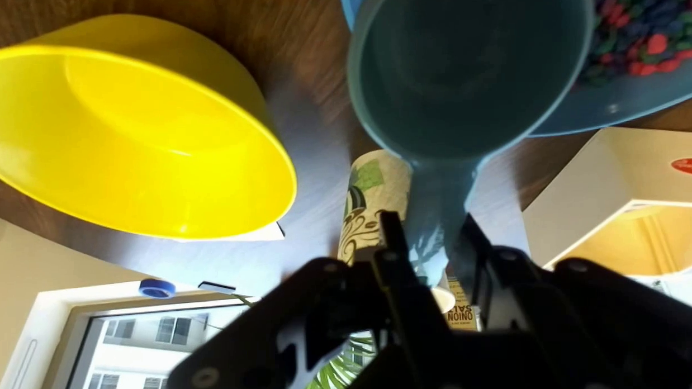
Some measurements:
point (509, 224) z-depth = 0.436 m
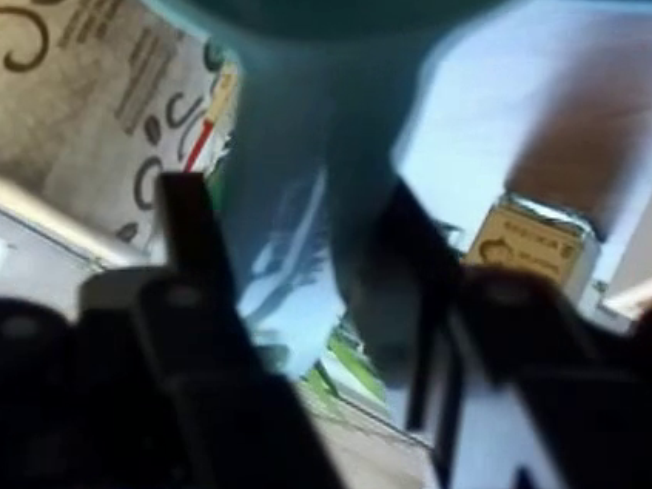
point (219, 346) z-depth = 0.120 m
